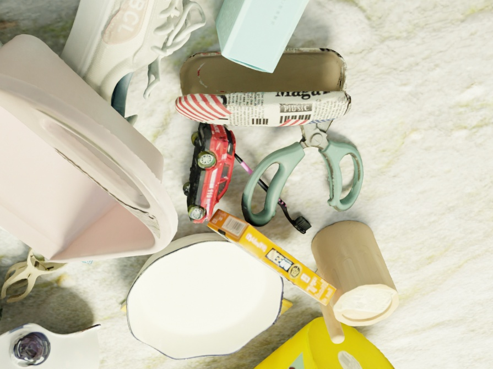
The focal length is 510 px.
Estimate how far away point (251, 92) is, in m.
0.43
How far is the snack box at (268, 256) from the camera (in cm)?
58.0
